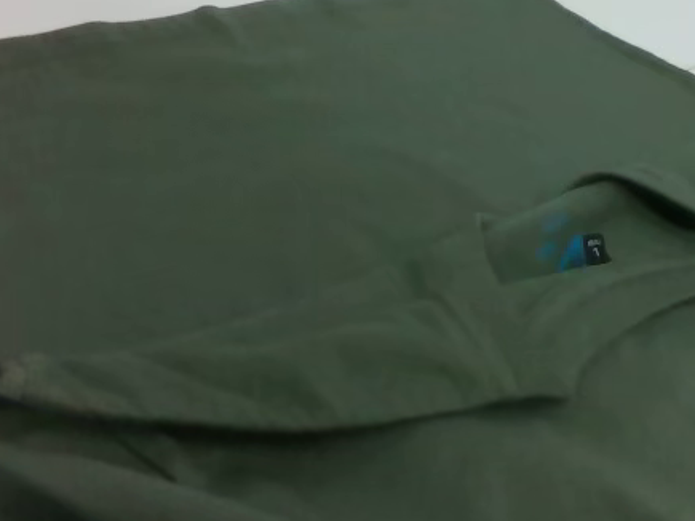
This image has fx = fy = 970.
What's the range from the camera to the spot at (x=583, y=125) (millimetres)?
523 millimetres.
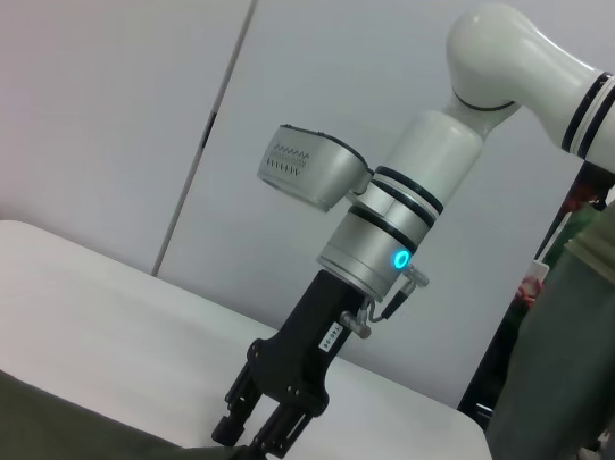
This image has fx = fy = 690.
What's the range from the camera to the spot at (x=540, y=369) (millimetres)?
1070 millimetres.
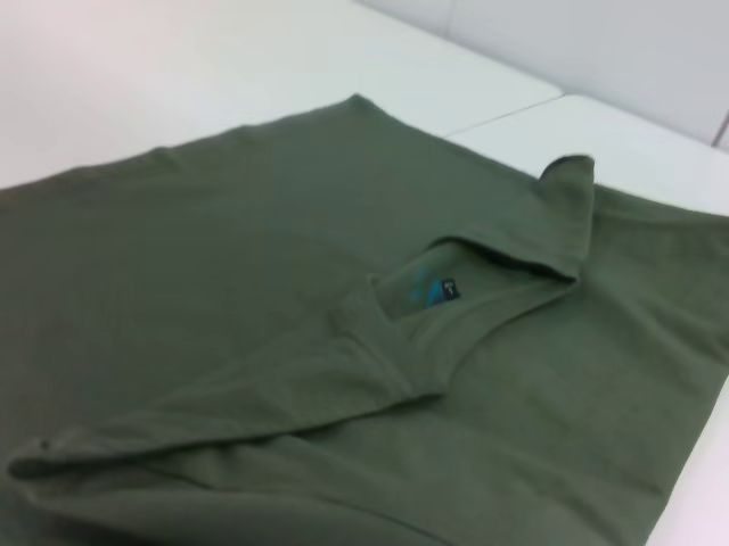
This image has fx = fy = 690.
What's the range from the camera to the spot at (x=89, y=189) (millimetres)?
470 millimetres.
